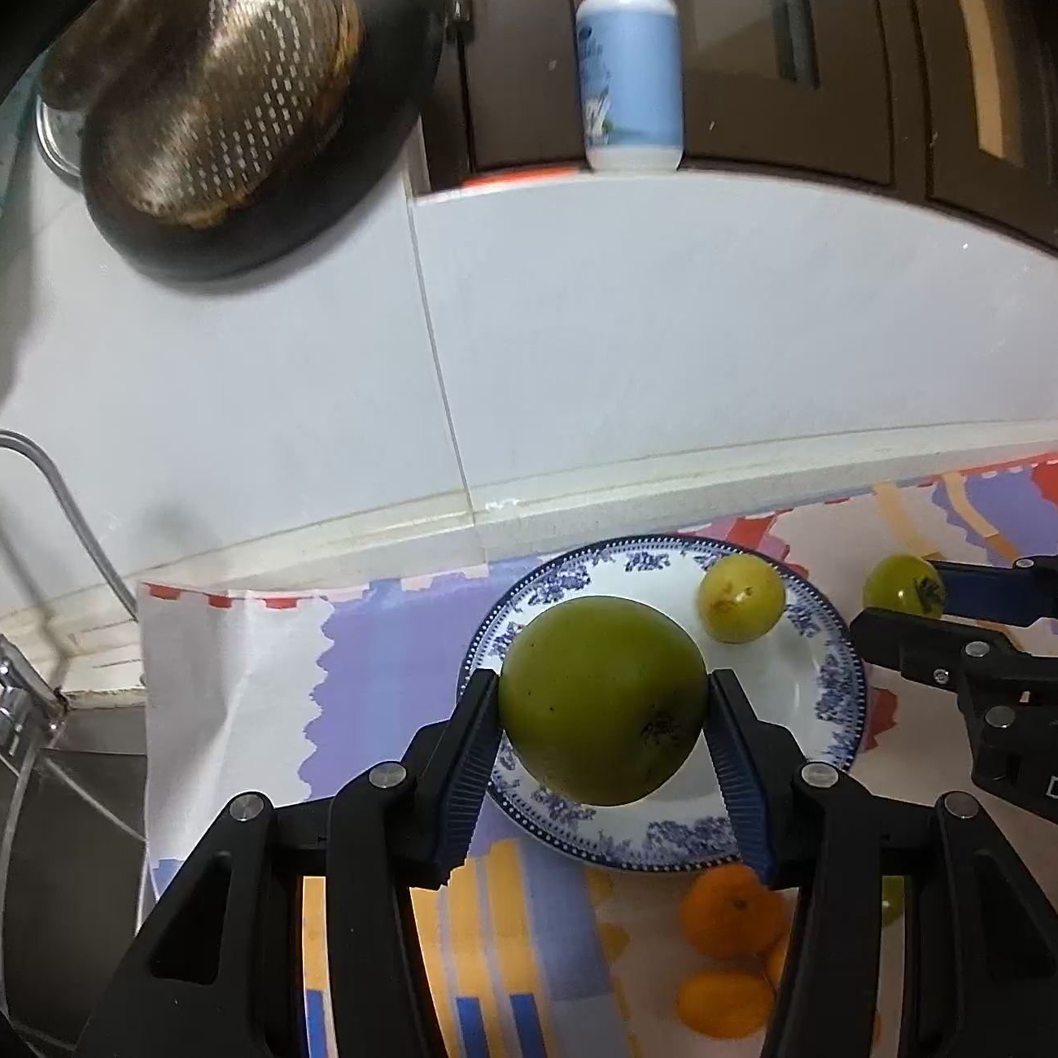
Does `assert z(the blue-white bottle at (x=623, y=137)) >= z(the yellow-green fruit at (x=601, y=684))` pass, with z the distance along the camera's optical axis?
Yes

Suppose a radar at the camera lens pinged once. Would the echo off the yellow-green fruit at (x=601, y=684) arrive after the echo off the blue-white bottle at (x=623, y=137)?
No

